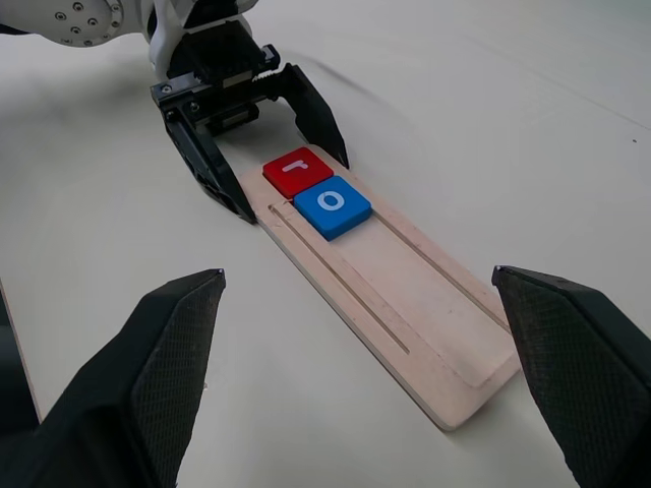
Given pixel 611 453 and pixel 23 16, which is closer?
pixel 611 453

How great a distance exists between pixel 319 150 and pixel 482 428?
0.176m

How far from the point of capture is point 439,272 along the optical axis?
0.207 meters

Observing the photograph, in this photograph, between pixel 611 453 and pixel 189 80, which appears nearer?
pixel 611 453

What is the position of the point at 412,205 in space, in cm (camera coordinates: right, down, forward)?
(5.4, -2.2, 23.6)

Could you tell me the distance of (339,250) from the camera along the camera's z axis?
21.1 centimetres

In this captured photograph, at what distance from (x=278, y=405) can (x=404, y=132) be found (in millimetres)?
198

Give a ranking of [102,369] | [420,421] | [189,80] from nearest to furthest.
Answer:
[102,369] < [420,421] < [189,80]

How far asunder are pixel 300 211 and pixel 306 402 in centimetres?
10.1

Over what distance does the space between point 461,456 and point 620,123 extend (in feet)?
0.921

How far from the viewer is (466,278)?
8.05 inches

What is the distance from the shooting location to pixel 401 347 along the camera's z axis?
182 mm

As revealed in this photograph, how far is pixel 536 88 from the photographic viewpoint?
0.323m

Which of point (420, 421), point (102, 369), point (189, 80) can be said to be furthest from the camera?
point (189, 80)

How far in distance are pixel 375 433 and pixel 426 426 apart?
2.1 centimetres

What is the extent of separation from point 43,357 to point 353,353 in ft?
0.451

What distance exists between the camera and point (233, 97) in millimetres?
242

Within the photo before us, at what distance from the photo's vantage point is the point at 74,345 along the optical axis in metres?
0.179

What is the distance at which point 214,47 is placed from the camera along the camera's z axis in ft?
0.721

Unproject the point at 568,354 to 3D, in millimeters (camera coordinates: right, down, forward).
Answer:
(46, 20, 73)

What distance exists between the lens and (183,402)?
7.5 centimetres

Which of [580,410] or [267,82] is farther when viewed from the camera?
[267,82]

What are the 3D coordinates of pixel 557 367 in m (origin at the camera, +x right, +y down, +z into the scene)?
(0.046, 0.024, 0.076)
